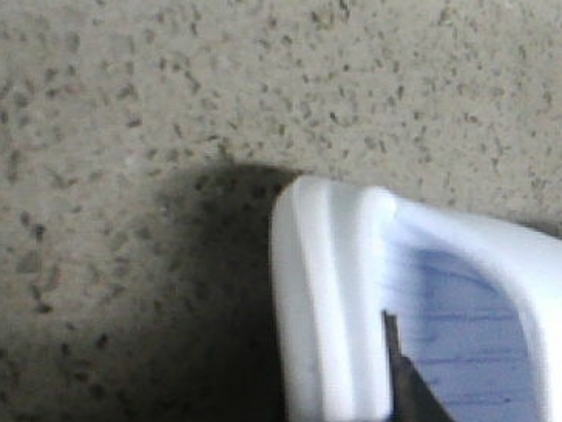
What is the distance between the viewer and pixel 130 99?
0.121m

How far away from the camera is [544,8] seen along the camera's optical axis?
8.11 inches

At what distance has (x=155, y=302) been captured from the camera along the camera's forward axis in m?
0.120

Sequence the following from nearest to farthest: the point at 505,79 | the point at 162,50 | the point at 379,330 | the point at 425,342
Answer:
1. the point at 379,330
2. the point at 162,50
3. the point at 425,342
4. the point at 505,79

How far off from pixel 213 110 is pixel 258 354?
0.043m

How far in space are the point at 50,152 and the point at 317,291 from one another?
0.043m

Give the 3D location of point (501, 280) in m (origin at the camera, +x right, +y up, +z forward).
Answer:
(0.042, -0.013, 0.141)

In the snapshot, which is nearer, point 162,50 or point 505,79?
point 162,50

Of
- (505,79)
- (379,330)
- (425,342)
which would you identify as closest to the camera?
(379,330)

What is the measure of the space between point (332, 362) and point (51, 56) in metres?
0.060

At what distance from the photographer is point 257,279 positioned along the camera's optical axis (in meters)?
0.133

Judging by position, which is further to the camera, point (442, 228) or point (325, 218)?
point (442, 228)

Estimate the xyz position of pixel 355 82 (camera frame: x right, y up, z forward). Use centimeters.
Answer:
(1.5, 2.6, 15.5)

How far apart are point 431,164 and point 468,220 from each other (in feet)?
0.086

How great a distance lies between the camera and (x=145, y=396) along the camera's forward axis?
11.8 centimetres

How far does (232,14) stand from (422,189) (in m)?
0.058

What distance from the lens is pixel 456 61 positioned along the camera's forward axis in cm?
17.7

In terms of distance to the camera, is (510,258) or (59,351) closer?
(59,351)

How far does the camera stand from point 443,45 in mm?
175

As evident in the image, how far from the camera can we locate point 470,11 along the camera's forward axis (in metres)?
0.183

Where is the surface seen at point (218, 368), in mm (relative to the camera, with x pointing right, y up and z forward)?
(-10, -26, 127)

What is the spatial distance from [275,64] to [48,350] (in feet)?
0.212

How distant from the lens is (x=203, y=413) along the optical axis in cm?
12.4
